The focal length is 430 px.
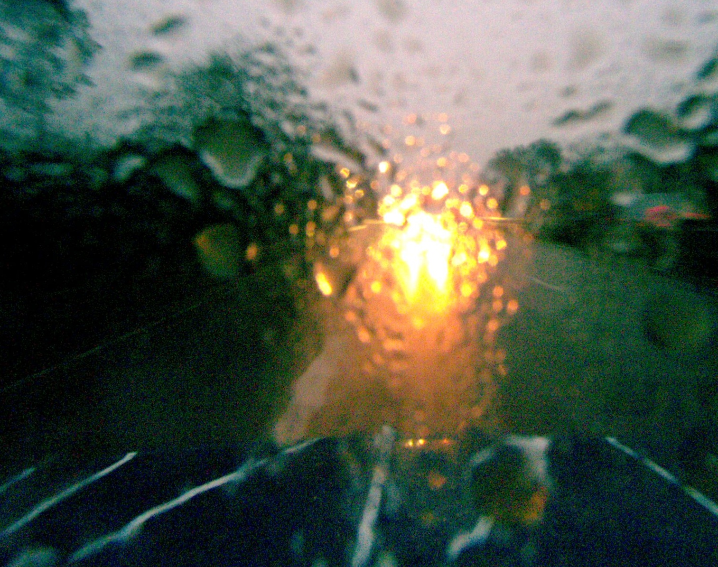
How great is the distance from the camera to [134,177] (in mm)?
17298

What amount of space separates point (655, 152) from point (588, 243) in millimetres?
33425

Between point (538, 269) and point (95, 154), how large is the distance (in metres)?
18.9

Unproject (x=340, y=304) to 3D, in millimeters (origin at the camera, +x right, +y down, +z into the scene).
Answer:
(-322, 371, 8413)

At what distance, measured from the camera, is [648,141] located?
40.3m

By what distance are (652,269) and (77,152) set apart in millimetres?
23402

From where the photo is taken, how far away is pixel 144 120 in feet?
105

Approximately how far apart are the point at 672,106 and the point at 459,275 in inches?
1744

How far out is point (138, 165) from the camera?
17804mm

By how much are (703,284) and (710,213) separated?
1540cm

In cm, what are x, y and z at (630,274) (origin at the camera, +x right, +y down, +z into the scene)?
(696, -22, 1061)

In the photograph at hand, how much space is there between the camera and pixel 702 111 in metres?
57.9

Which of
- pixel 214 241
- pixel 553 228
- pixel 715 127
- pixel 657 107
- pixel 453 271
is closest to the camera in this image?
pixel 453 271

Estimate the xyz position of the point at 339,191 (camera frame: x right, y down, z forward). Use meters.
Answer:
(-3.33, -16.33, 75.63)

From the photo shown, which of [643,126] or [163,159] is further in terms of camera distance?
[643,126]

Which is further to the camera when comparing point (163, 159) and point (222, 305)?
point (163, 159)

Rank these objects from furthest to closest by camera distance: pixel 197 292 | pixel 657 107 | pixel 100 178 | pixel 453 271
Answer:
pixel 657 107, pixel 100 178, pixel 453 271, pixel 197 292

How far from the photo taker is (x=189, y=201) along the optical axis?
21262 mm

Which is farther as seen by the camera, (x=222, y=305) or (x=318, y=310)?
(x=222, y=305)

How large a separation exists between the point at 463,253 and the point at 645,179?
124ft

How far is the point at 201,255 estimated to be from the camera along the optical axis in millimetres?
23031

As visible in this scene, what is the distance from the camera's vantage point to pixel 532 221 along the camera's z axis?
25.7 meters

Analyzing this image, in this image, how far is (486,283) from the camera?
9.91m
